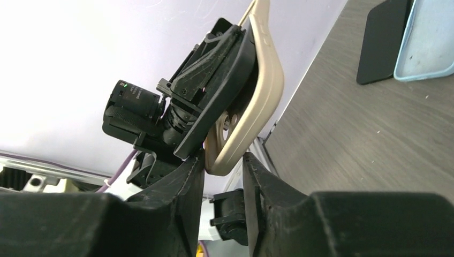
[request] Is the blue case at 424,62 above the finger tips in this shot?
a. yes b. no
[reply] a
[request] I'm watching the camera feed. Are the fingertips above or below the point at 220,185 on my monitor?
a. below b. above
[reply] b
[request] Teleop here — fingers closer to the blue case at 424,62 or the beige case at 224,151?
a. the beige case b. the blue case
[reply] a
